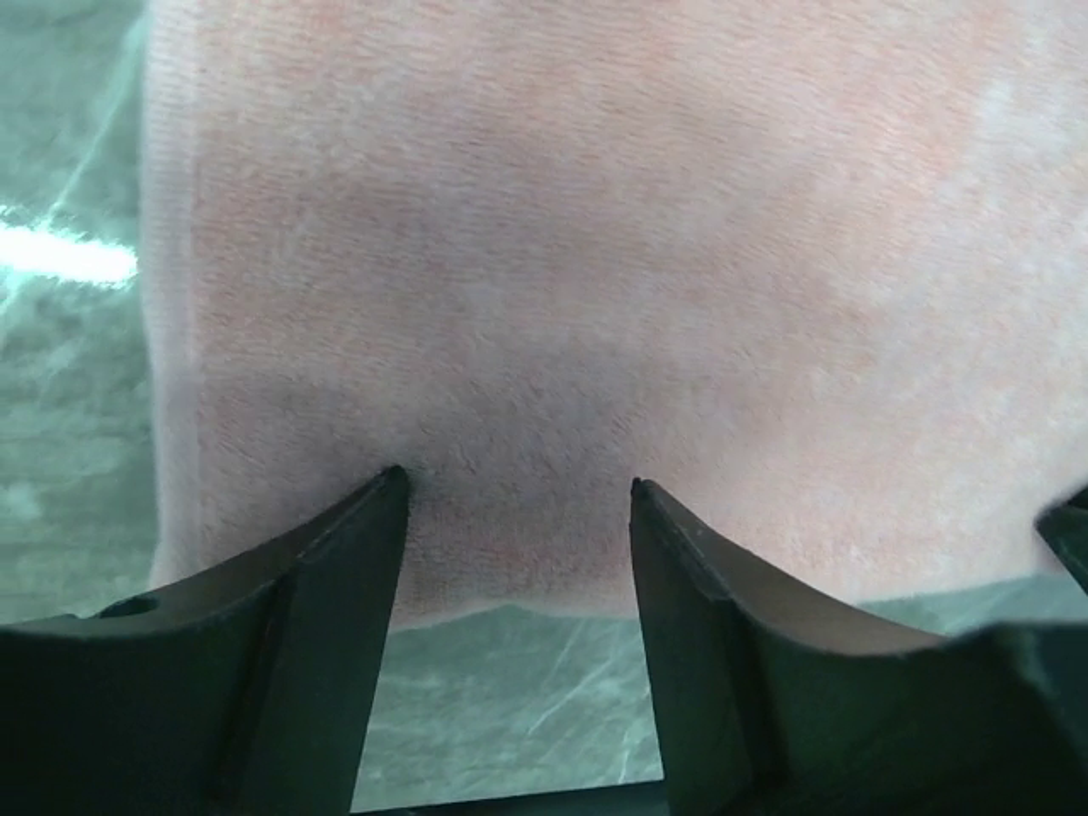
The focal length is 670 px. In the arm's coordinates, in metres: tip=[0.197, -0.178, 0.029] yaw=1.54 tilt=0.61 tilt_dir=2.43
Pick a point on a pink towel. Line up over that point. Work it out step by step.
Pink towel: pixel (745, 254)
Spot straight below the gripper: (484, 449)
Error right in the picture: about 0.070 m
Error up in the picture: about 0.045 m
Picture right, in the arm's axes = (cos(yaw), sin(yaw)) = (cos(1.54), sin(1.54)) = (0.031, 1.000)
Picture up, in the arm's axes = (-sin(yaw), cos(yaw)) = (-1.000, 0.031)
Move = error right * picture right + error up * picture up = 0.070 * (0.031, 1.000) + 0.045 * (-1.000, 0.031) = (-0.043, 0.071) m
New position = tip + move = (0.197, -0.178) + (-0.043, 0.071) = (0.154, -0.107) m
Distance to move = sqrt((-0.043)^2 + 0.071^2) = 0.083 m
Lined up already (within 0.02 m)? 0.083 >= 0.02, so no
